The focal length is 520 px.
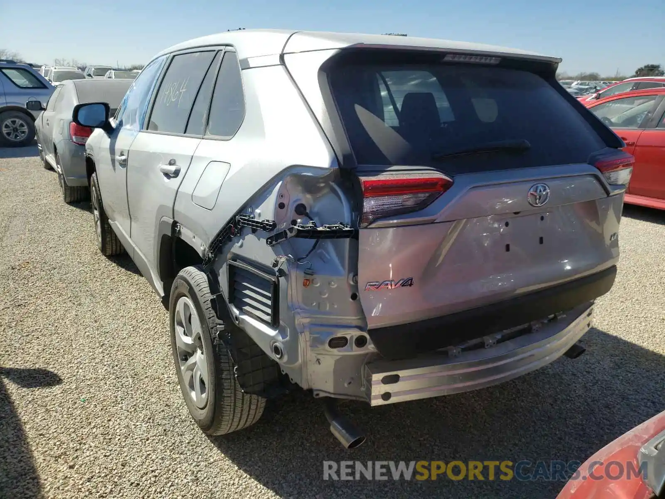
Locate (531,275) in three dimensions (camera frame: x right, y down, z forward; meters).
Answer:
(0.86, 0.11, 2.26)

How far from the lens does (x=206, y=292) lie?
2.44 meters

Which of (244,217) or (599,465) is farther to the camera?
(244,217)

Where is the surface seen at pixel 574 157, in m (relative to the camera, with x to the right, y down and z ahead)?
(1.12, -0.42, 2.41)

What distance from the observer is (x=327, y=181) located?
1878 mm

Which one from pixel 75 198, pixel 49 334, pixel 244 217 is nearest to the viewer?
pixel 244 217

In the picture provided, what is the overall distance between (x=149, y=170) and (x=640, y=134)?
635 centimetres

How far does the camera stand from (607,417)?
288 centimetres

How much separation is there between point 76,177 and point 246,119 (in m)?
5.43

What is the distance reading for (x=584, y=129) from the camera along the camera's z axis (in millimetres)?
2656

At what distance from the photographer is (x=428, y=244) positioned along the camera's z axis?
196 centimetres

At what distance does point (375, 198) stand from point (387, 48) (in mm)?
731

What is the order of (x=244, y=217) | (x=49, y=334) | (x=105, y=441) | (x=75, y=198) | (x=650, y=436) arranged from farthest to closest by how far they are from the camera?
(x=75, y=198) → (x=49, y=334) → (x=105, y=441) → (x=244, y=217) → (x=650, y=436)

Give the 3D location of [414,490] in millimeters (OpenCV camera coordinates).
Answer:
(371, 1092, 2375)

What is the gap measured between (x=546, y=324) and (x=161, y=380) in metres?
2.21

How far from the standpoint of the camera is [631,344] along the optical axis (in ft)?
12.0

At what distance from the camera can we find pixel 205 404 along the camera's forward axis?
2562 mm

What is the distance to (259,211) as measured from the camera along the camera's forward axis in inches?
79.7

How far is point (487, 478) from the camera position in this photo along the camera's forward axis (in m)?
2.46

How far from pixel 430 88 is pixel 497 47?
61 centimetres

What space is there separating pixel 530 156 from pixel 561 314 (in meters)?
0.79

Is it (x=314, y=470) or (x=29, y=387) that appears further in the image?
(x=29, y=387)
